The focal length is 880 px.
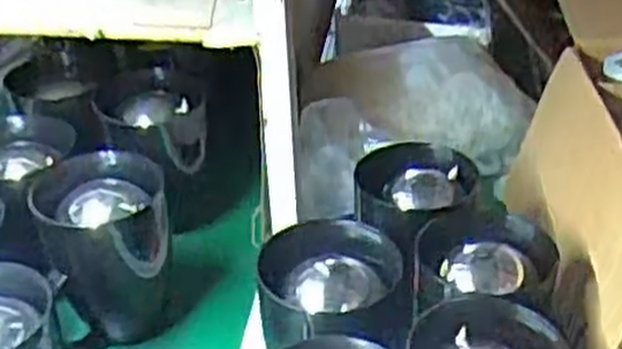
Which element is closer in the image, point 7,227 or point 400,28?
point 7,227

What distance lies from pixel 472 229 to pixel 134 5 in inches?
16.29

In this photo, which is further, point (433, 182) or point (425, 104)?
point (425, 104)

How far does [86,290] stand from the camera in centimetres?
92.8

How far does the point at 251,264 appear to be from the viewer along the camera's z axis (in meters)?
1.101

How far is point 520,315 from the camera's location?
0.715m

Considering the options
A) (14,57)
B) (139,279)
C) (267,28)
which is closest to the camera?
(267,28)

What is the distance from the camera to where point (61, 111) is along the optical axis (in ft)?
3.405

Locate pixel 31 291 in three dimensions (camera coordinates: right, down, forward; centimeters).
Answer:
(-24.0, 10.2, 78.2)

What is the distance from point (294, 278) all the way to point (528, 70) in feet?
2.575

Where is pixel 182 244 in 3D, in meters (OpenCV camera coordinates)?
(-0.153, 0.084, 1.068)

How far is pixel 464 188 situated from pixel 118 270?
14.64 inches

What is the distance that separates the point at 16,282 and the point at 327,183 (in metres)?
0.364

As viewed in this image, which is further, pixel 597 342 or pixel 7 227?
pixel 7 227

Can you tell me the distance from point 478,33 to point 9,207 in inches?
31.23

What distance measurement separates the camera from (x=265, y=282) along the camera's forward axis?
766mm

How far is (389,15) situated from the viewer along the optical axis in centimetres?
144.8

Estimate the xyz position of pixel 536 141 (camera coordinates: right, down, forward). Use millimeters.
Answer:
(279, -42, 1073)

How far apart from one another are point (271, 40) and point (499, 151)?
0.431m

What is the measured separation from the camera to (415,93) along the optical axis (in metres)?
1.148

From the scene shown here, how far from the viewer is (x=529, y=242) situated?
810 mm

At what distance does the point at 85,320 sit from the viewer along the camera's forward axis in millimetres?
942

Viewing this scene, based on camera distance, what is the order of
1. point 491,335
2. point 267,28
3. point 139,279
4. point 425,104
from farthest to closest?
point 425,104 → point 139,279 → point 267,28 → point 491,335
